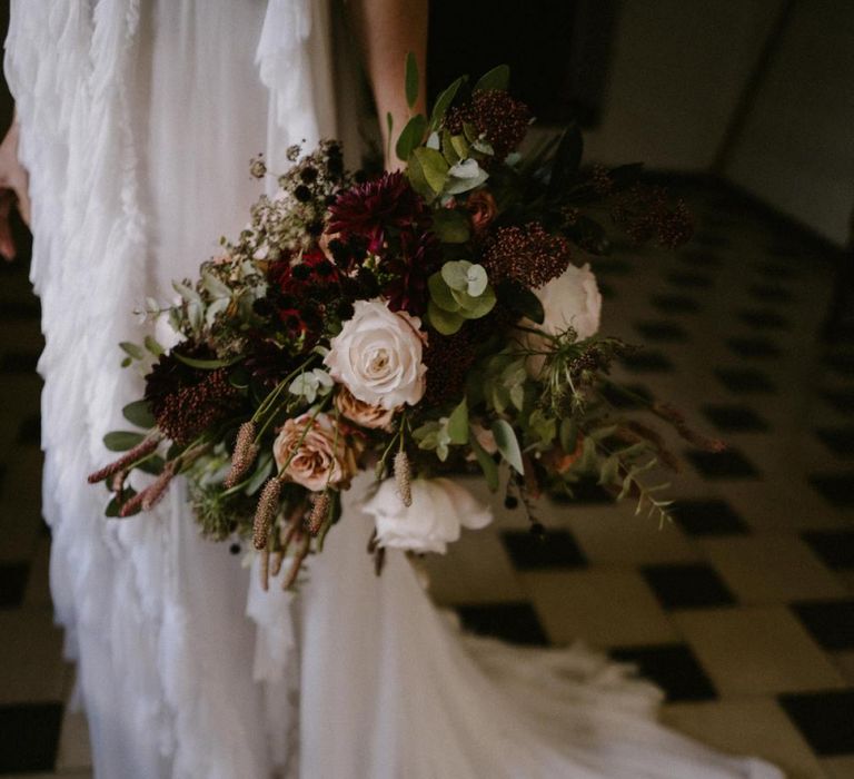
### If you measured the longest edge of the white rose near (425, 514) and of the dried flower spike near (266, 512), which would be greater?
the white rose

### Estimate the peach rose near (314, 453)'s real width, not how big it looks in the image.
6.3 cm

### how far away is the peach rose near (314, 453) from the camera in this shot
103.1 cm

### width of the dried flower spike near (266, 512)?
1.4 cm

